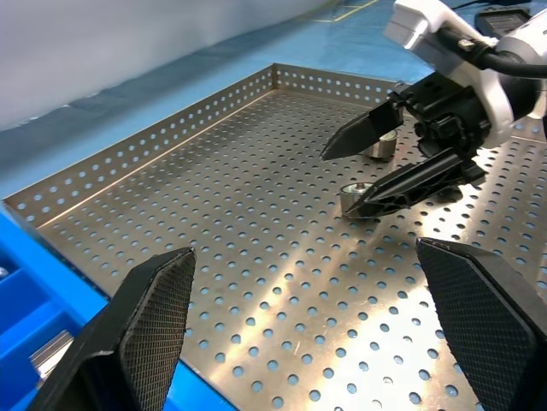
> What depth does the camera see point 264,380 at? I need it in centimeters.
22.0 centimeters, roughly.
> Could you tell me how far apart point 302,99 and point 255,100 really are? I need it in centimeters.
Close to 7.6 centimeters.
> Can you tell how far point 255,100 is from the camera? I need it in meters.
Approximately 0.539 meters.
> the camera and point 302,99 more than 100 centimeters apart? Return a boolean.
false
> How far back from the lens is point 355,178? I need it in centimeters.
36.5 centimeters or so.
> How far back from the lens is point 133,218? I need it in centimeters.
It's roughly 34.4 centimeters from the lens.
